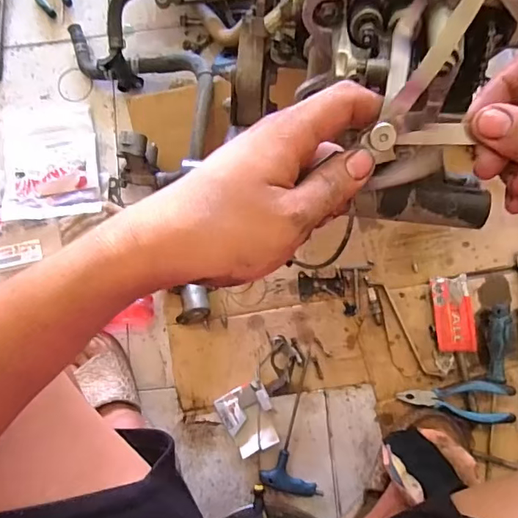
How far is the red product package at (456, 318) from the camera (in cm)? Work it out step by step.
Edge pixels: (450, 278), (458, 352)
Physical size across the view ≈ 10.9 cm
Apparent size = √((458 - 450)² + (352 - 278)²) = 74 px
Focal length ≈ 460 px
Depth = focal length · physical size / apparent size = 460 · 10.9 / 74 = 67.8 cm
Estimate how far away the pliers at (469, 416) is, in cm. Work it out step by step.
Edge pixels: (396, 394), (512, 394)
Physical size across the view ≈ 16.6 cm
Apparent size = 512 - 396 = 116 px
Depth = focal length · physical size / apparent size = 460 · 16.6 / 116 = 65.8 cm
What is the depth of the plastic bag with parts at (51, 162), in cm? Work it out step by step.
Edge pixels: (51, 104), (51, 219)
Physical size across the view ≈ 18.4 cm
Apparent size = 219 - 104 = 115 px
Depth = focal length · physical size / apparent size = 460 · 18.4 / 115 = 73.6 cm
